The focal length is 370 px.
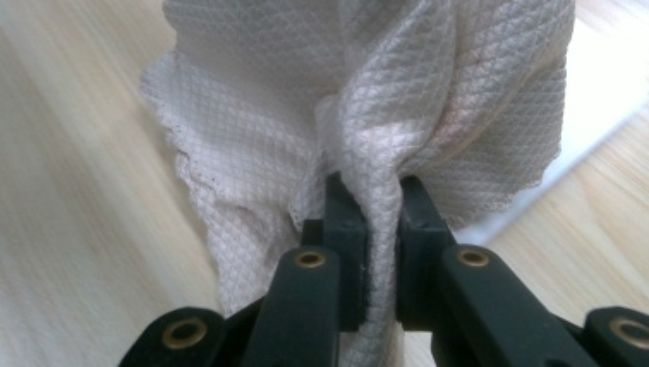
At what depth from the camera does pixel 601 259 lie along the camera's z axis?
0.130m

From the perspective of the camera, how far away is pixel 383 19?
73mm

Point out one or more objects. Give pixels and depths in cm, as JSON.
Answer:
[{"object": "bunched white cloth", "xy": [359, 79], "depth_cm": 7.6}]

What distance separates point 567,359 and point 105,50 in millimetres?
188

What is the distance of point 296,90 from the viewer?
0.312 feet

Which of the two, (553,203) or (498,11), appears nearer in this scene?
(498,11)

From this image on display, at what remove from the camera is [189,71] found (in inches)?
4.50

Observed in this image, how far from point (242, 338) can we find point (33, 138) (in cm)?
13.2

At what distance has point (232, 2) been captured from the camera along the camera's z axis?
0.086m

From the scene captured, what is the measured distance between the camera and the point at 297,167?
10.1 centimetres

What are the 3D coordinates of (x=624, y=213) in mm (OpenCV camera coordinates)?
(114, 11, 138)

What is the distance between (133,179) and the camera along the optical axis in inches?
5.38

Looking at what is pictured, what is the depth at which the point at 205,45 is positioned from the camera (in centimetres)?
9.9

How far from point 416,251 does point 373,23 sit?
4.6cm

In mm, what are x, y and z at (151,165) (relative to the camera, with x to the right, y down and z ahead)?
(-63, -7, 139)

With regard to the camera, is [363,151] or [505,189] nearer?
[363,151]

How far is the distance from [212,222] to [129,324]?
0.140 feet

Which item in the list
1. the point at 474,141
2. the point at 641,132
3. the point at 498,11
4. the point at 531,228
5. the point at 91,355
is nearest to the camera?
the point at 498,11
